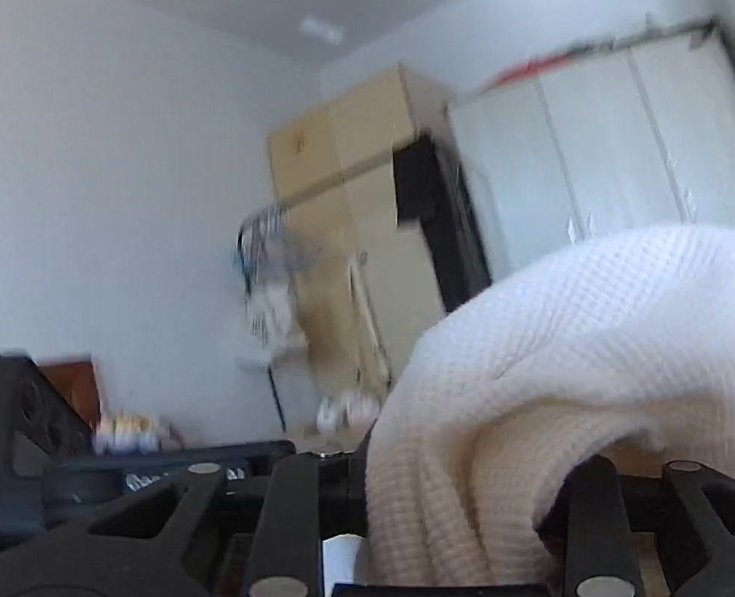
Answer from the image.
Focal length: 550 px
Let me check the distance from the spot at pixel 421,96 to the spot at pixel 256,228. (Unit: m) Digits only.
0.88
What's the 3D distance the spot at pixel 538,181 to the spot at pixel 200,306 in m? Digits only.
1.34
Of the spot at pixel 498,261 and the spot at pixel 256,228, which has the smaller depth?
spot at pixel 498,261
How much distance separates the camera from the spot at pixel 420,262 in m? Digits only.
2.14
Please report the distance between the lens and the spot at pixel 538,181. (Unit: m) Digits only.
1.82
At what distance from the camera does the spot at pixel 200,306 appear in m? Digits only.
2.10
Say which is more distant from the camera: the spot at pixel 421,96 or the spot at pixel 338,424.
spot at pixel 421,96
